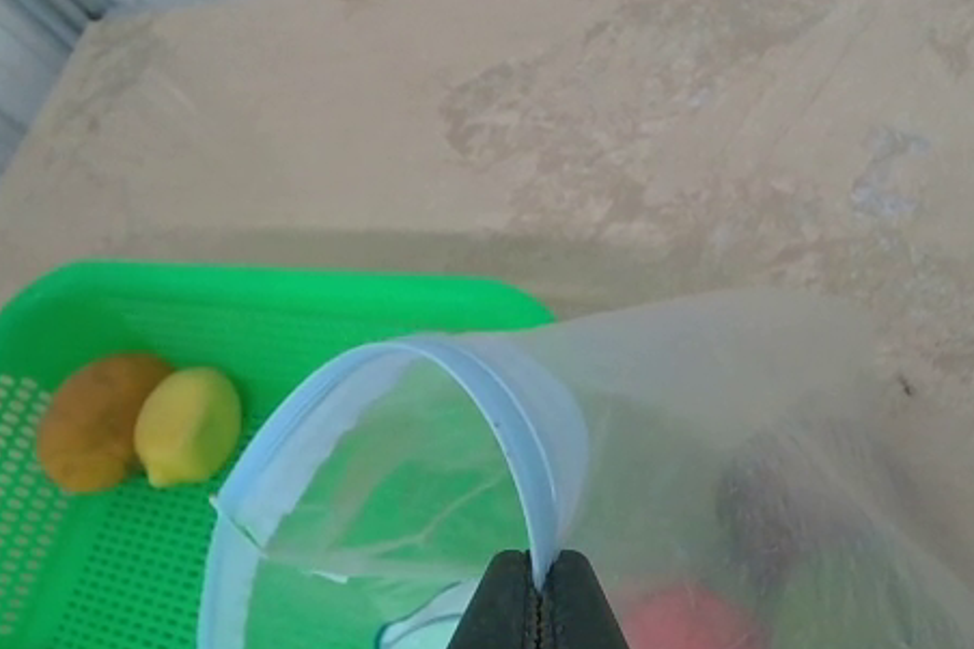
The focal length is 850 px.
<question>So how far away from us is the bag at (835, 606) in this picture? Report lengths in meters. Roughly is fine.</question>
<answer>0.34 m</answer>
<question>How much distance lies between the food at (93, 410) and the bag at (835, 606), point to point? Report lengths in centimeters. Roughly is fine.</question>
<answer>39 cm</answer>
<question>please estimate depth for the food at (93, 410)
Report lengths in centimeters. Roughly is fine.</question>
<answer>47 cm</answer>
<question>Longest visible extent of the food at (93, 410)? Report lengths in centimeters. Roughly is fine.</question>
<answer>8 cm</answer>
